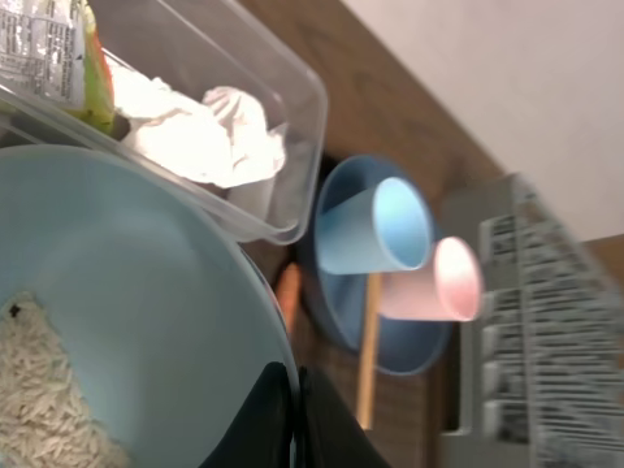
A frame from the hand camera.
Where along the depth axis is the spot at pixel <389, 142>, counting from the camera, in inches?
21.1 in
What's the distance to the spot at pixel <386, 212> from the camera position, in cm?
35.9 cm
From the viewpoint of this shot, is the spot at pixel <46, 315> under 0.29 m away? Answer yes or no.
yes
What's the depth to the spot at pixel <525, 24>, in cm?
54.3 cm
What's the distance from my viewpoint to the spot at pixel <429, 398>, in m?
0.459 m
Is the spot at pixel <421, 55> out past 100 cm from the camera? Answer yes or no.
no
